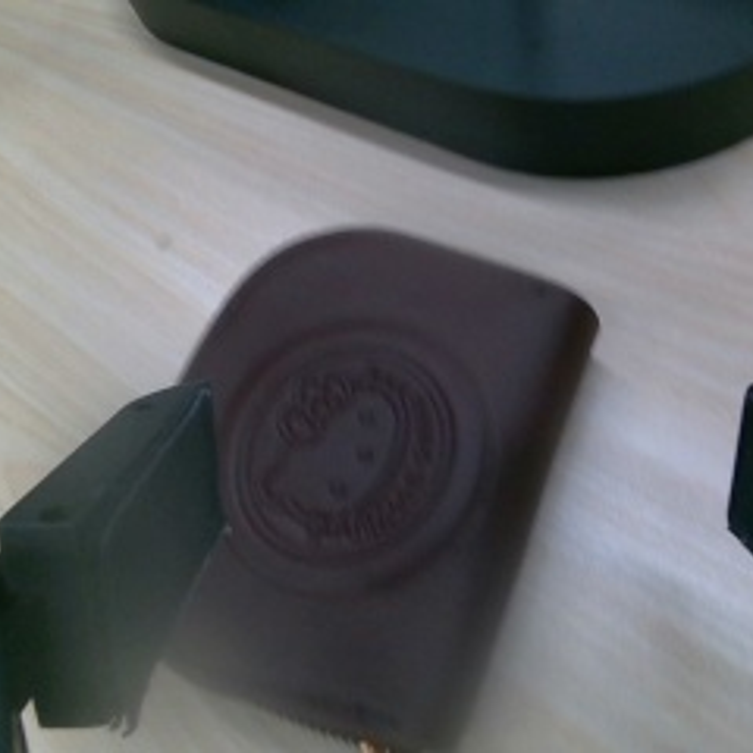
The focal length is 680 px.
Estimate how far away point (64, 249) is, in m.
0.229
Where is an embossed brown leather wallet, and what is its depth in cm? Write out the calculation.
Position in the image: (393, 352)
Edges: (272, 706), (426, 245)
Size in pixels = sqrt((426 - 272)^2 + (706 - 245)^2) = 486 px
True size: about 10.3 cm
Depth = focal length * true size / size in pixels = 680 * 10.3 / 486 = 14.4 cm
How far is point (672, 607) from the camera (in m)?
0.140
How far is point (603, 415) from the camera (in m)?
0.162
